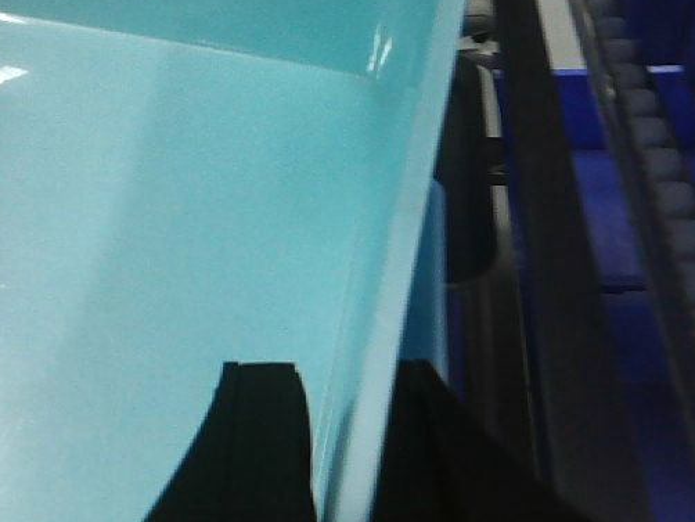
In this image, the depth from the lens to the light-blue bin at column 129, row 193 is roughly 19.8 cm.
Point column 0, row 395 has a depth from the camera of 18.8 cm.
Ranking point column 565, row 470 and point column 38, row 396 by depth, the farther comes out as point column 565, row 470.
